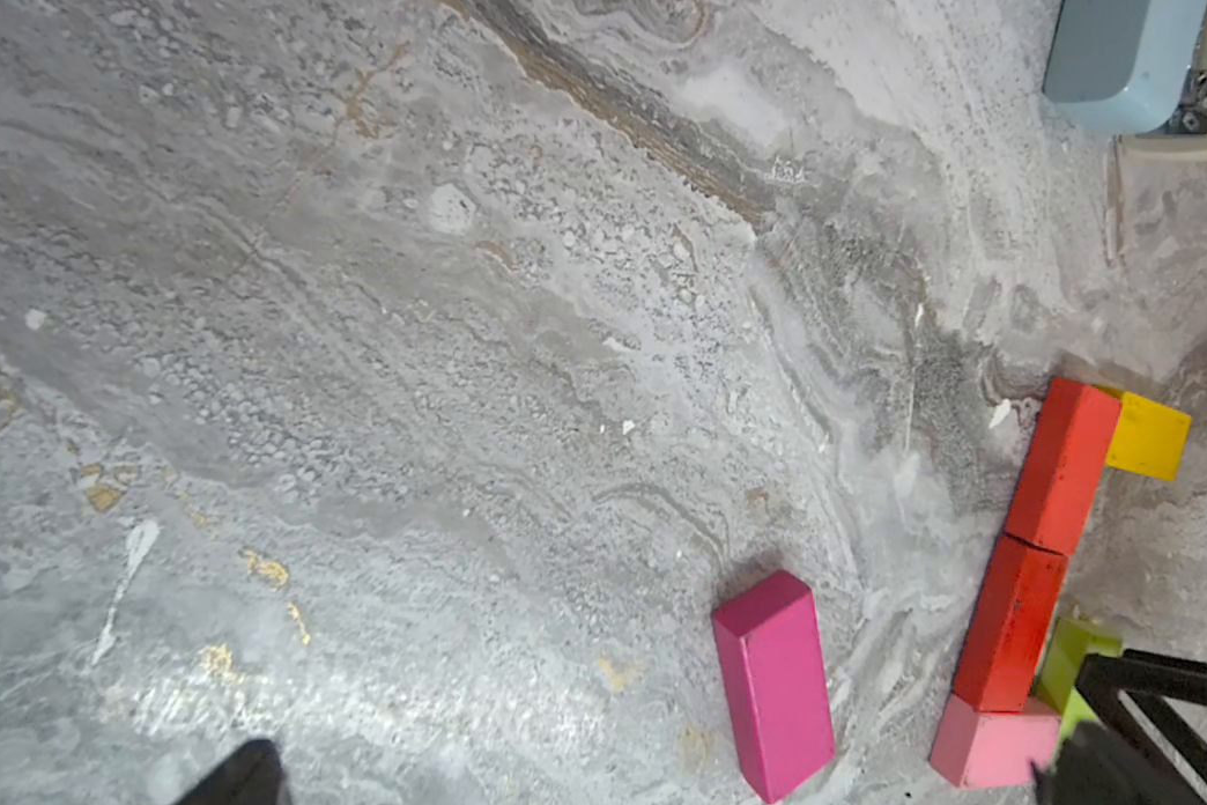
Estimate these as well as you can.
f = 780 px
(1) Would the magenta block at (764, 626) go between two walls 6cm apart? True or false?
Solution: True
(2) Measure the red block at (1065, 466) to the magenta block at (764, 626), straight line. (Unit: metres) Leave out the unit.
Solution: 0.137
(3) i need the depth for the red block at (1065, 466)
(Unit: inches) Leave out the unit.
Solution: 11.2
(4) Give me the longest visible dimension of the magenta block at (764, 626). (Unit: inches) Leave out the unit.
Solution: 2.5
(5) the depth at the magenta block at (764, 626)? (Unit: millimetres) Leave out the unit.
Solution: 222
